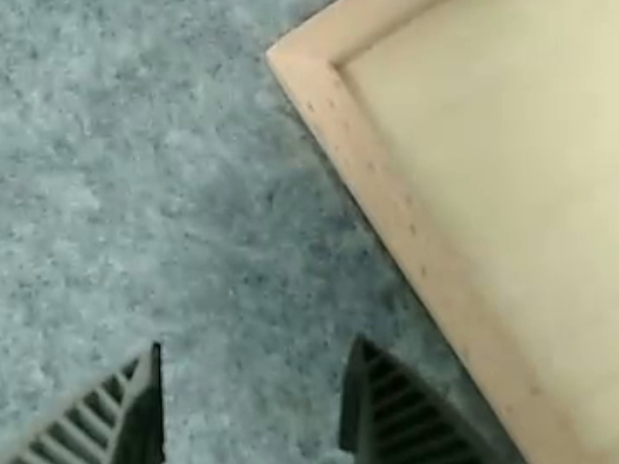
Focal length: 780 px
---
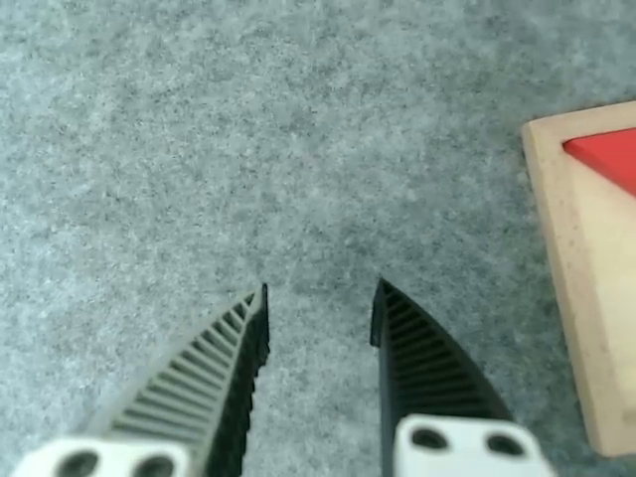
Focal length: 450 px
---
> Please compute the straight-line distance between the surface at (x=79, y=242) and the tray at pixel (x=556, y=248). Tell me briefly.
180 mm
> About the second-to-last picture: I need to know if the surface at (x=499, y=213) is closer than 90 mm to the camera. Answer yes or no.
no
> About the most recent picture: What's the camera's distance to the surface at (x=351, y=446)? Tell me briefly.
Roughly 164 mm.
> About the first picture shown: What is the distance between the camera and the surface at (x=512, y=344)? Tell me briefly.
156 mm, roughly.
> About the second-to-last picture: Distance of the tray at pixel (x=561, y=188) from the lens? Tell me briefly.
Maybe 160 mm.
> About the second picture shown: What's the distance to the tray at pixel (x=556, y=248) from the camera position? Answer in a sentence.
It's about 161 mm away.
